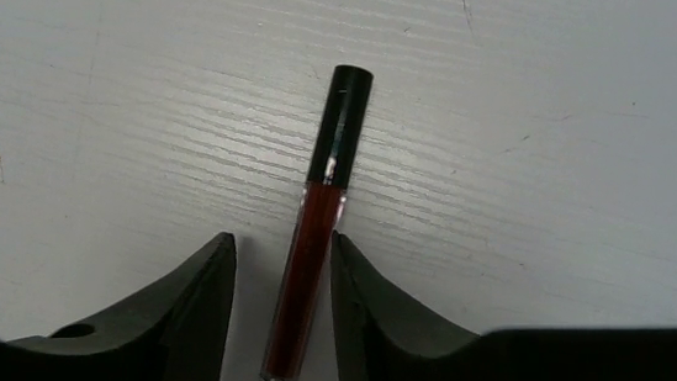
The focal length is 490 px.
To center on the slim tube, the arm must translate right.
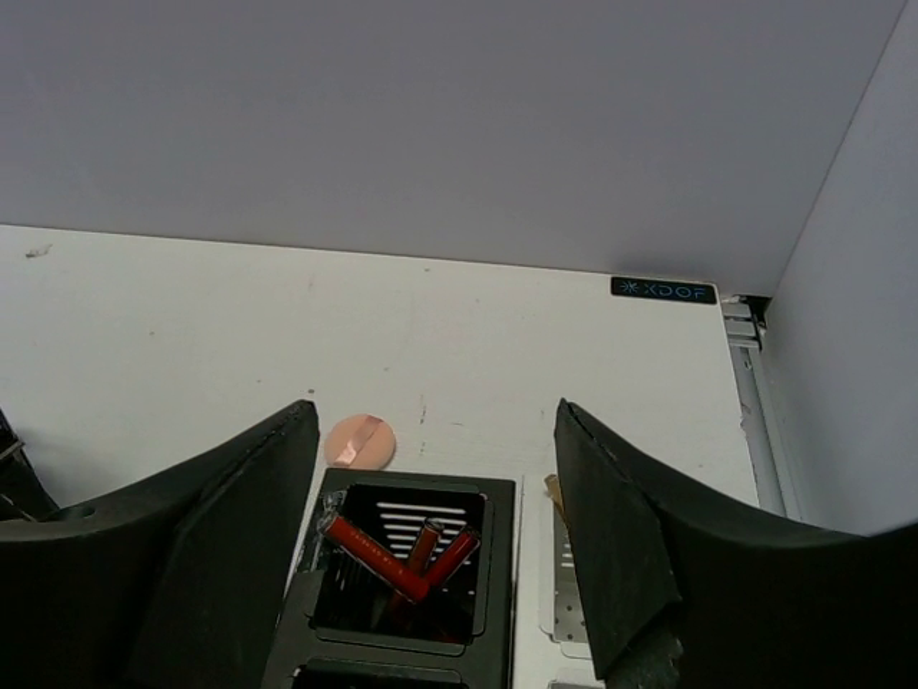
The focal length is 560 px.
To center on the red tube seen at column 336, row 527, the arm must translate left.
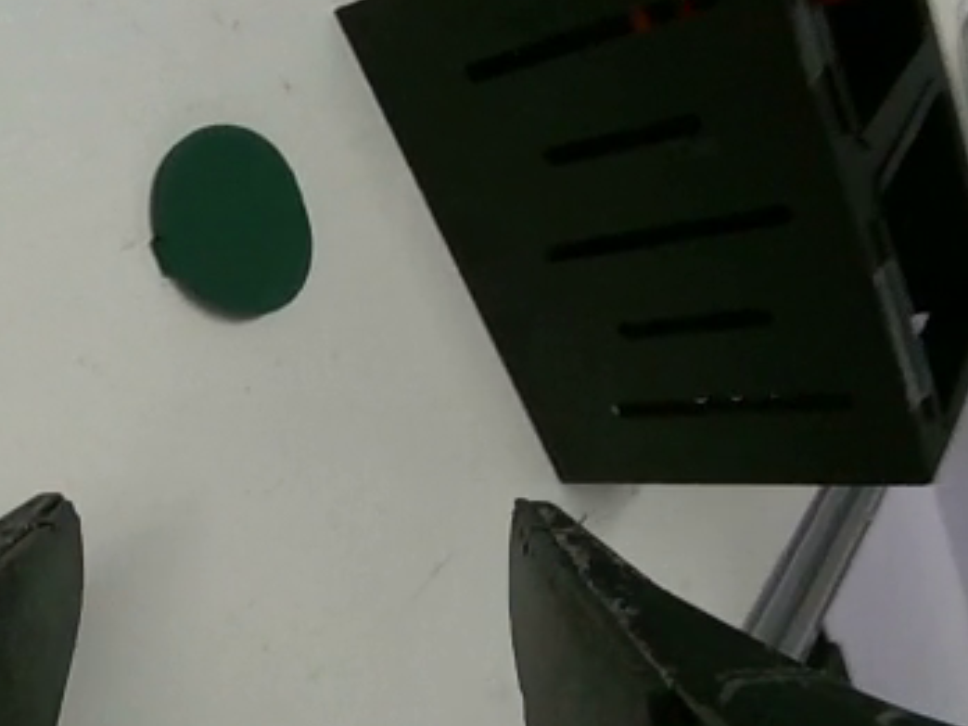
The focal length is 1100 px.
To center on the dark green round disc, the arm must translate left.
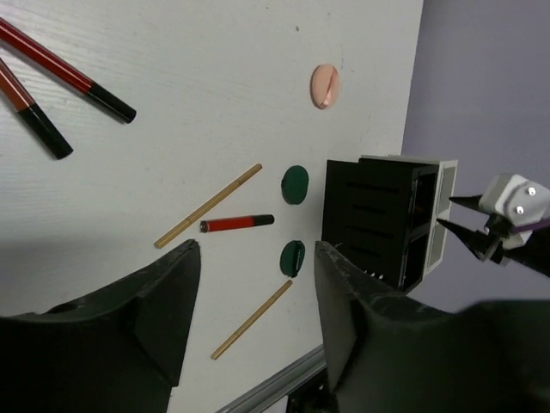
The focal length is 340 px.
To center on the stick seen at column 254, row 169, the arm must translate left.
